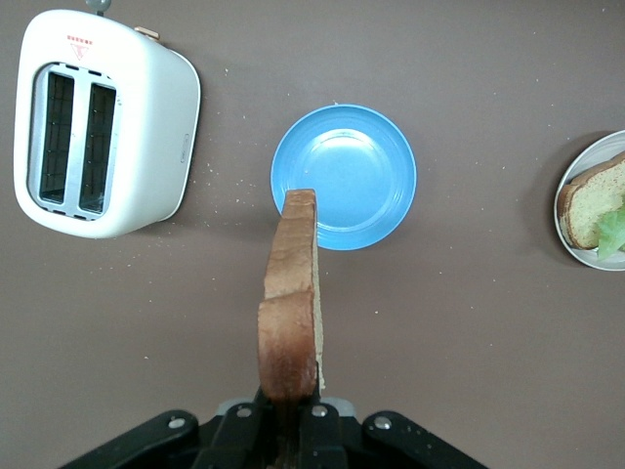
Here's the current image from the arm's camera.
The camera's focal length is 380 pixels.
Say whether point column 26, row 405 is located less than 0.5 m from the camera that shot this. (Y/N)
N
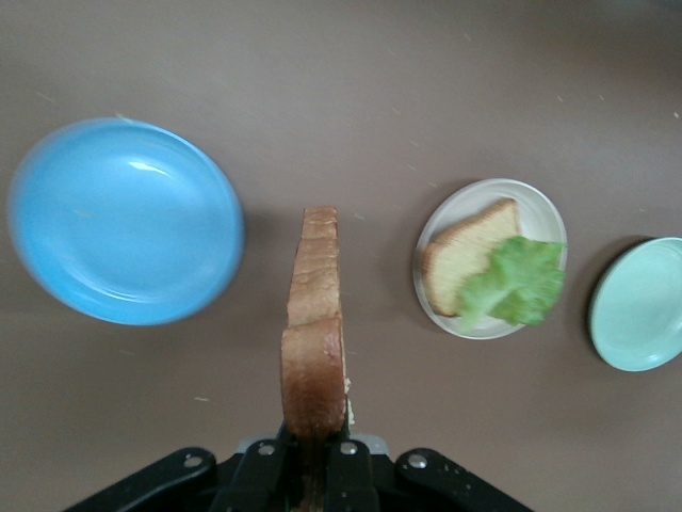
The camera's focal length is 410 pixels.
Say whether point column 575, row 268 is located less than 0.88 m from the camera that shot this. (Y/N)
Y
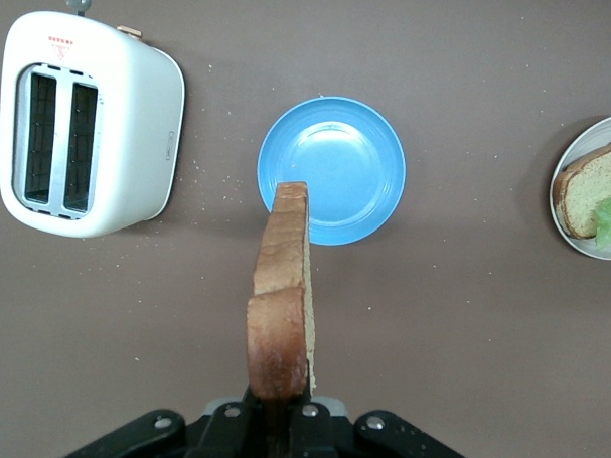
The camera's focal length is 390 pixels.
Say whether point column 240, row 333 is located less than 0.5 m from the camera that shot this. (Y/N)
N
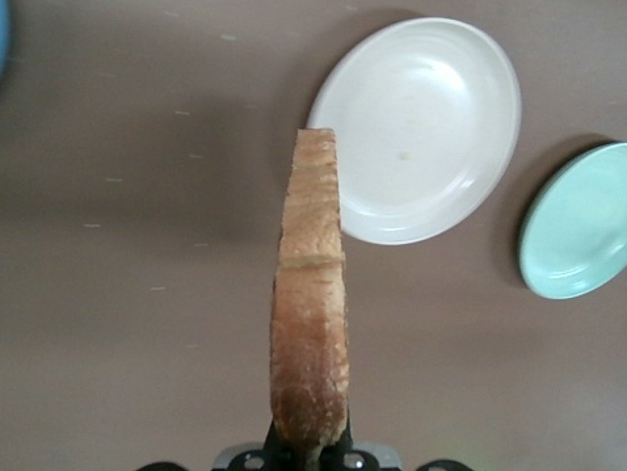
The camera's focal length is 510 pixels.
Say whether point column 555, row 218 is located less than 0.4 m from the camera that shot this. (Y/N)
N
